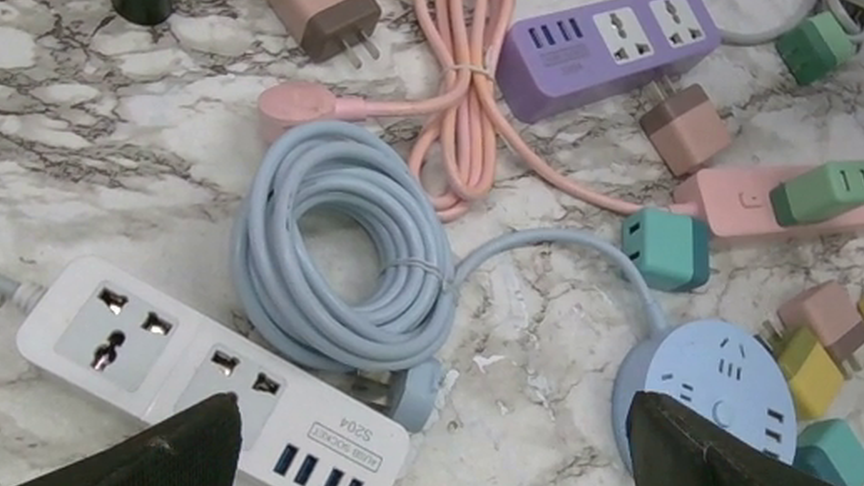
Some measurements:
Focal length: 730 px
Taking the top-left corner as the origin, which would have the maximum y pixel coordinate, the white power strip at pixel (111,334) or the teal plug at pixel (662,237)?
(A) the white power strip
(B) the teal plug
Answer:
A
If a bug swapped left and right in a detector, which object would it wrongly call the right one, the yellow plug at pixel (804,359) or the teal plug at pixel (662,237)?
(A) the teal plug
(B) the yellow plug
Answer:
A
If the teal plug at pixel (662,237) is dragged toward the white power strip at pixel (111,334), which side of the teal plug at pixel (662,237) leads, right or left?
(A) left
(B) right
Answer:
A
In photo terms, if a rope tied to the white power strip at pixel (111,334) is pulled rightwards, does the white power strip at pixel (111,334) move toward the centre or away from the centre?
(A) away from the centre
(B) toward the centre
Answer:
B
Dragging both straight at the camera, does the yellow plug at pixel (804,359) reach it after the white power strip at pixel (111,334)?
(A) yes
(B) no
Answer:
A
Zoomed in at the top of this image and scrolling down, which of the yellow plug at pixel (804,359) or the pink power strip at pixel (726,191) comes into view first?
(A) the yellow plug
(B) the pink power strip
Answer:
B
